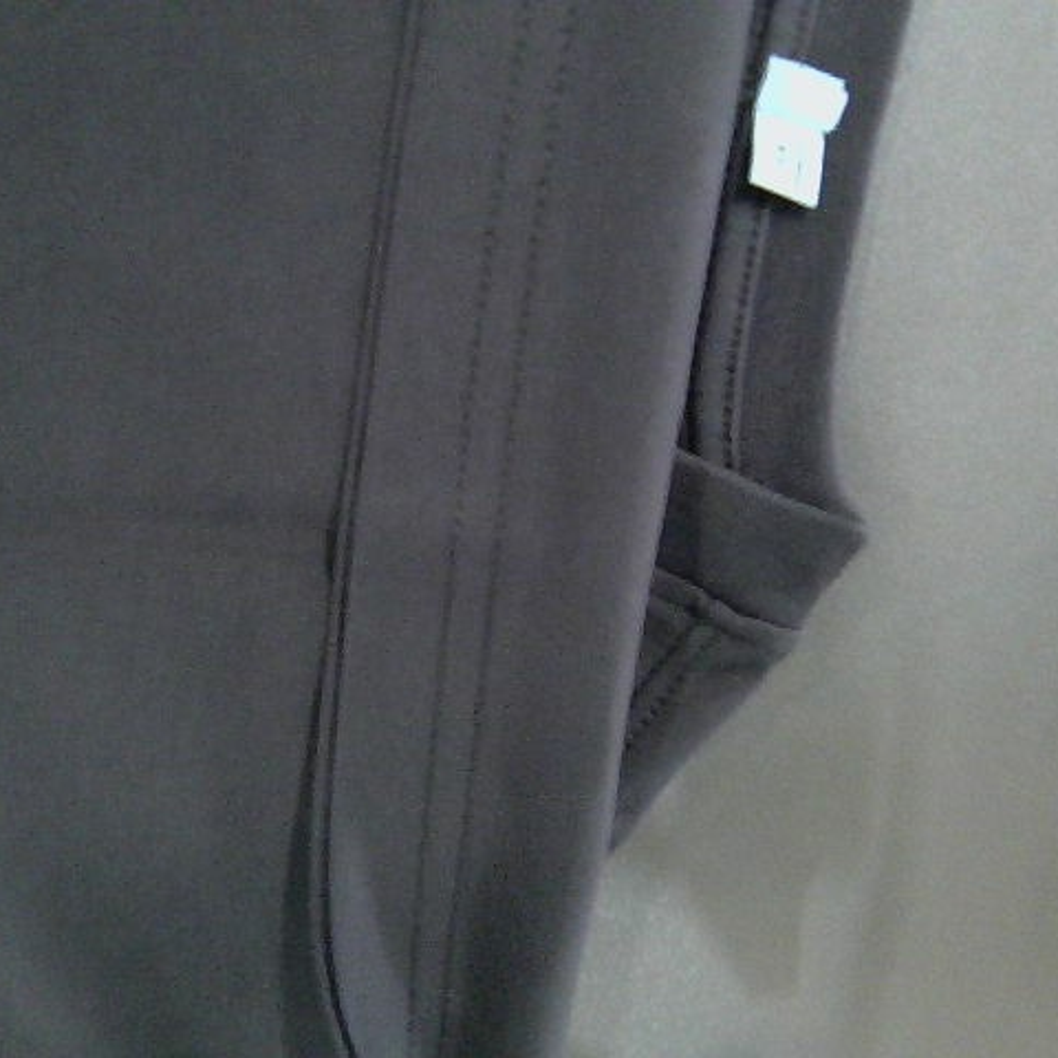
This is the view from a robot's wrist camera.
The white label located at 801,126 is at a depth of 15 cm.
